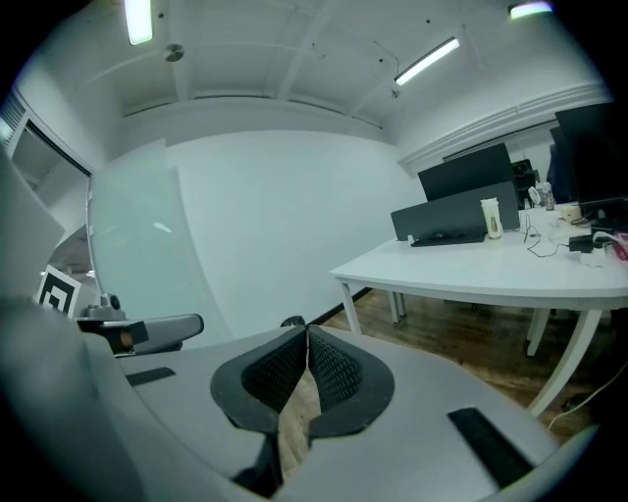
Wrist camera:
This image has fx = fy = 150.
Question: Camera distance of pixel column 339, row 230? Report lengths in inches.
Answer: 73.6 inches

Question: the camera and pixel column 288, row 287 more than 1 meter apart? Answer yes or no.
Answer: Yes

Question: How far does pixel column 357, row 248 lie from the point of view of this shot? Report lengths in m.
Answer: 1.994 meters

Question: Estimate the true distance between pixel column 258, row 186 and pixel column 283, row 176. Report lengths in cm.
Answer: 31.8 centimeters

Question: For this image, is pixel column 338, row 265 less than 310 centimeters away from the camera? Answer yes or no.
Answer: Yes

